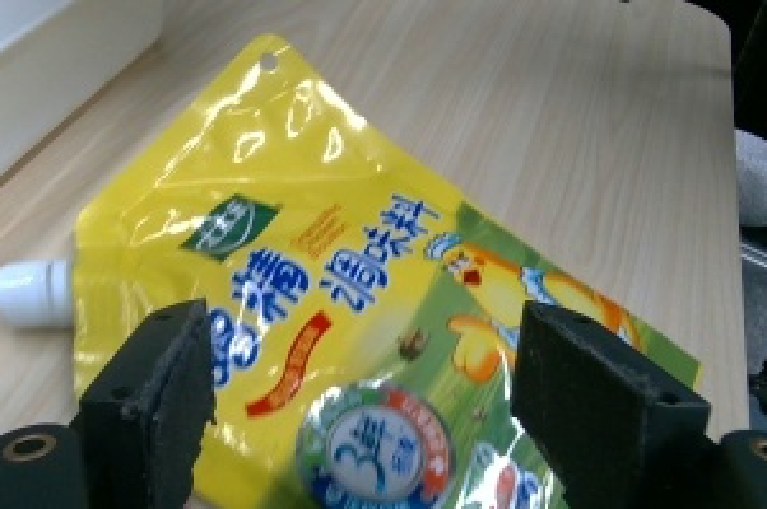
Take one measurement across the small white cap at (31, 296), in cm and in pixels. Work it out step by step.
Physical size ~ 2.0 cm
Endpoints: (31, 260), (31, 327)
Apparent size = 327 - 260 = 67 px
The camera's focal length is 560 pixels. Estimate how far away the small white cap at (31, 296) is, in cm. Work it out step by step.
Distance = focal length * physical size / apparent size = 560 * 2.0 / 67 = 16.7 cm
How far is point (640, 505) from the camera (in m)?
0.072
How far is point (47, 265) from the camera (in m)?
0.164
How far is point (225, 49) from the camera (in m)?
0.272
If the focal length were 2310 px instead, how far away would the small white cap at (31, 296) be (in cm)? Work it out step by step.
Distance = focal length * physical size / apparent size = 2310 * 2.0 / 67 = 69.0 cm
